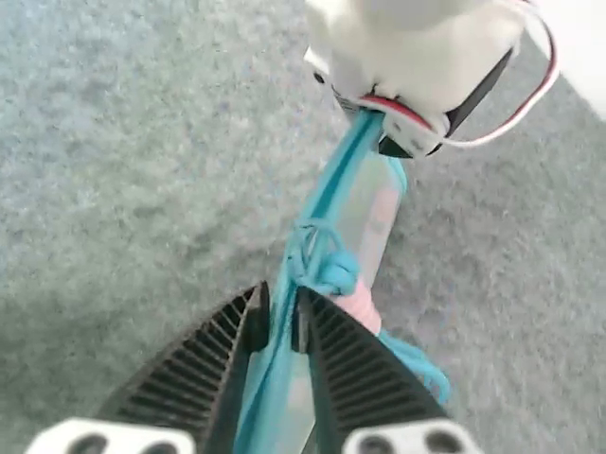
<question>Estimate the distance between the camera and the spot at [545, 245]. Reply in plain English.</question>
<answer>The depth is 31.3 cm.</answer>
<question>Estimate the distance between the camera and the spot at [512, 75]. Reply in plain English.</question>
<answer>The depth is 39.2 cm.</answer>
<question>Estimate the distance between the camera and the spot at [211, 352]. Reply in plain English.</question>
<answer>The depth is 10.1 cm.</answer>
